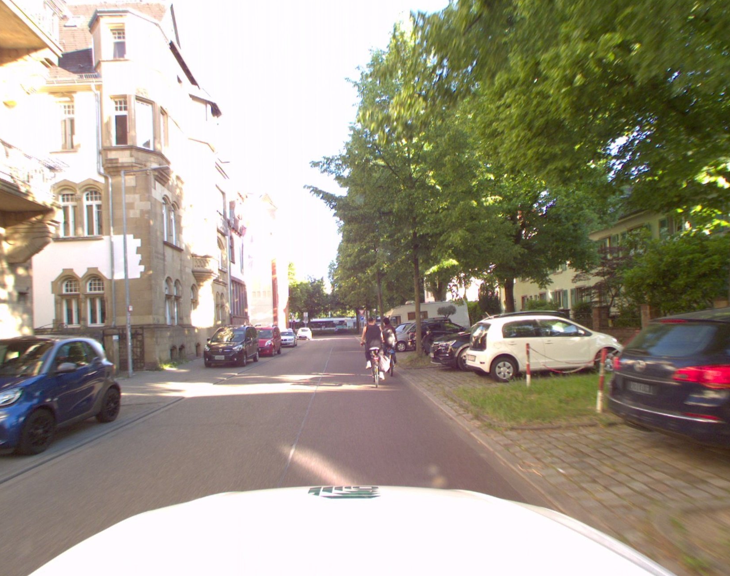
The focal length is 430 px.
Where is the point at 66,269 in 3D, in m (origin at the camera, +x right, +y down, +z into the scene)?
(-12.07, -0.71, 16.65)

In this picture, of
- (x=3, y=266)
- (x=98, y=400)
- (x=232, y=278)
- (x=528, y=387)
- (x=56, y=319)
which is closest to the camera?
(x=98, y=400)

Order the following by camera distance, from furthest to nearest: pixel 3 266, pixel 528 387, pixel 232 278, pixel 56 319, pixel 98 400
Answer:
pixel 232 278, pixel 56 319, pixel 3 266, pixel 528 387, pixel 98 400

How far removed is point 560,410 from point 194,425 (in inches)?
224

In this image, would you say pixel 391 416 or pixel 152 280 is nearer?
pixel 391 416

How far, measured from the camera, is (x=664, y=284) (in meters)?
18.3

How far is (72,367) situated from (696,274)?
17.7m

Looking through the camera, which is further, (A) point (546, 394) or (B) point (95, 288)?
(B) point (95, 288)

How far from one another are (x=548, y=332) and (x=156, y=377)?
1219 cm

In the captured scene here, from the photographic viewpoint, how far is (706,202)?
10.6m

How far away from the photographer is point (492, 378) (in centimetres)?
1066

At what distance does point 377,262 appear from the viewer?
1058 inches

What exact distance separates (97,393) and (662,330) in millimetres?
7900

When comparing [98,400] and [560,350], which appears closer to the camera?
[98,400]

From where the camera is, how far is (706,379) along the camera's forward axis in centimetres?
400

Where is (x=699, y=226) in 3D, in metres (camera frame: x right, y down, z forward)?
(7.40, -1.31, 10.29)

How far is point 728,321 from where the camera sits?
420 cm

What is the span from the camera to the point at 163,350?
1723cm

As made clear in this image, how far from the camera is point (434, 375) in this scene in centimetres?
1196

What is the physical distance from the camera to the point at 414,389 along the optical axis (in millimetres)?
9932

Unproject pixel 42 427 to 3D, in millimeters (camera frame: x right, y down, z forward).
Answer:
(-4377, 1861, 5412)

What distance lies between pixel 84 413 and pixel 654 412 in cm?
748

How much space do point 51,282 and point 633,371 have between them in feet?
63.9
